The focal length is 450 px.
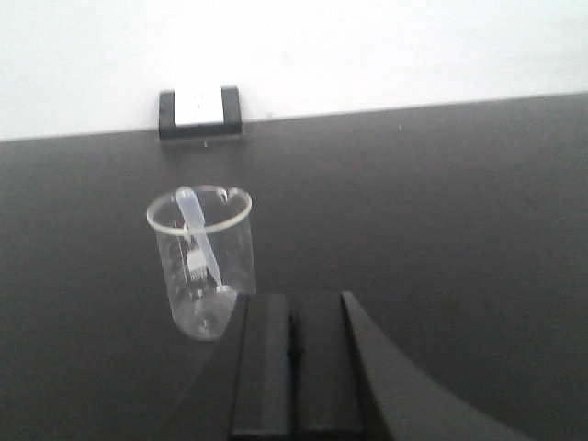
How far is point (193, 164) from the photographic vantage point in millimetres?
692

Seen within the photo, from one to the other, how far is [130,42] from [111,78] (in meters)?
0.07

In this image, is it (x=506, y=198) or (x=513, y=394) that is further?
(x=506, y=198)

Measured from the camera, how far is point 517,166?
60.9cm

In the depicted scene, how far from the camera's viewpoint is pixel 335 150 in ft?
2.33

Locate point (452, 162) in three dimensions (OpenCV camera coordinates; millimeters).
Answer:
(222, -61, 635)

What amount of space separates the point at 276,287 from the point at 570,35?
0.85m

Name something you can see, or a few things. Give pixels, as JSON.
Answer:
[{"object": "transparent chemical", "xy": [204, 262]}]

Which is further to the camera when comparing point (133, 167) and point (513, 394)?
point (133, 167)

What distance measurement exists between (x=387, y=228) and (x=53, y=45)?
2.211 feet

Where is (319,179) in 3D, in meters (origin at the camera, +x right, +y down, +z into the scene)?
(0.035, -0.035, 0.611)

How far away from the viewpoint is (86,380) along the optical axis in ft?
1.04

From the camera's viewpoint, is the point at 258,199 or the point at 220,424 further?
the point at 258,199

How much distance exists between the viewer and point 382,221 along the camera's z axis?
1.620ft

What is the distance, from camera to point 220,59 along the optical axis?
83.7 cm

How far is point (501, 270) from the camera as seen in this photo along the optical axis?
1.317 ft

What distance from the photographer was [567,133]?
71.1cm

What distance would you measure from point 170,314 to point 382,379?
1.068ft
